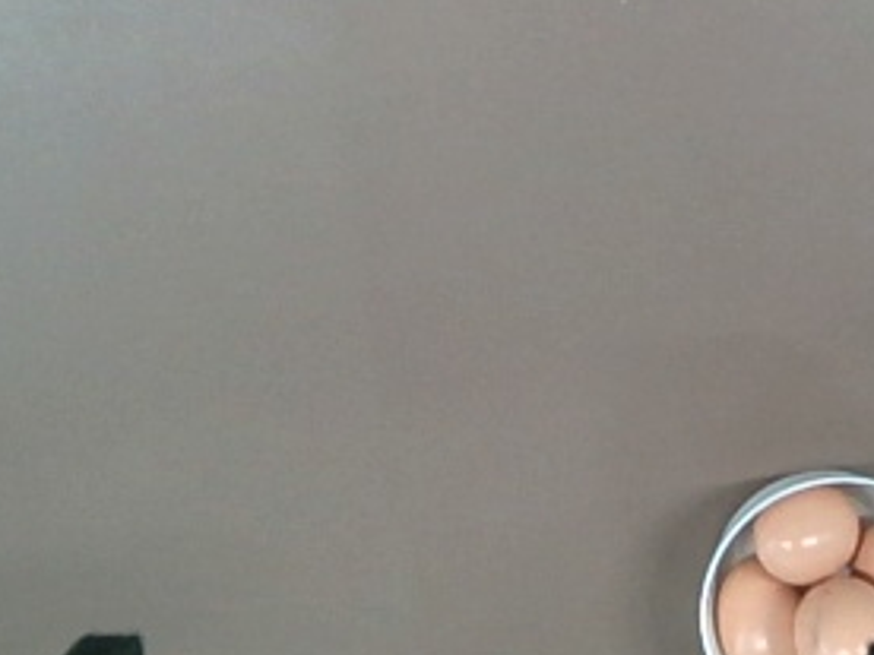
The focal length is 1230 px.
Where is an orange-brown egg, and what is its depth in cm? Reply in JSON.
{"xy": [755, 605], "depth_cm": 51.2}
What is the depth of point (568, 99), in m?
0.532
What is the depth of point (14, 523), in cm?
55.0
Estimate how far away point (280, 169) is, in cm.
53.4
